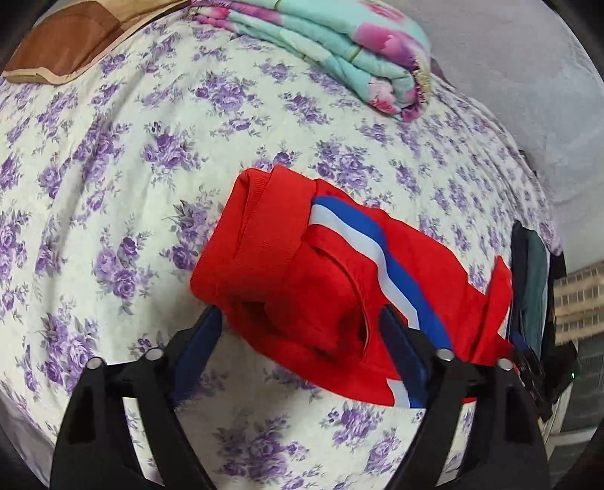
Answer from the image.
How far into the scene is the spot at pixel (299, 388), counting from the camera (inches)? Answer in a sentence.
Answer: Seen from the camera, the spot at pixel (299, 388) lies at a depth of 6.2 inches.
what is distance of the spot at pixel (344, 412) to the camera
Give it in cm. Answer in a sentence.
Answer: The estimated depth of the spot at pixel (344, 412) from the camera is 16.3 centimeters.
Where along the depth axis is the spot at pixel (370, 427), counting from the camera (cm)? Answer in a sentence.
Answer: From the lens, the spot at pixel (370, 427) is about 16.7 centimeters away.
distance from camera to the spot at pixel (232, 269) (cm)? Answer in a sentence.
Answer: In this image, the depth of the spot at pixel (232, 269) is roughly 12.9 centimeters.
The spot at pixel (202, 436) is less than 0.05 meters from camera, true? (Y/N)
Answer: N.
